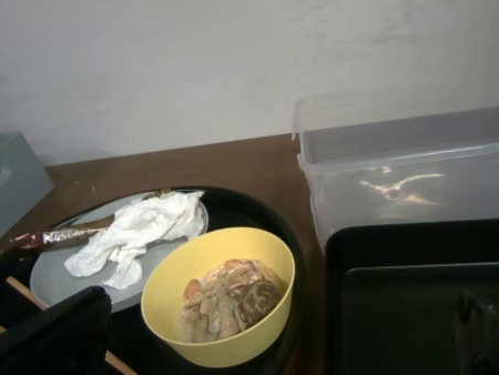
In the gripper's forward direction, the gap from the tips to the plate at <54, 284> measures twenty centimetres.
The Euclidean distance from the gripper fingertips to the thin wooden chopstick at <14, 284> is forty centimetres.
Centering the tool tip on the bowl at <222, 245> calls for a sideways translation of five centimetres to the left.
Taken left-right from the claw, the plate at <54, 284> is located twenty-three centimetres to the left.
